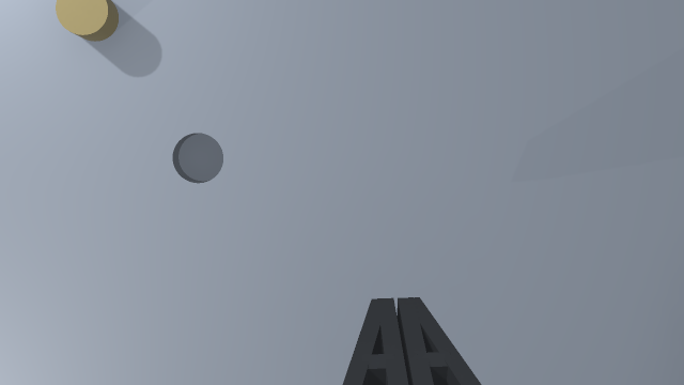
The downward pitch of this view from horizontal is 83°.
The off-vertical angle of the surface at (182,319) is 90°.
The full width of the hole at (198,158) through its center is 0.4 inches.
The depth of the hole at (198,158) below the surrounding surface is 0.3 inches.
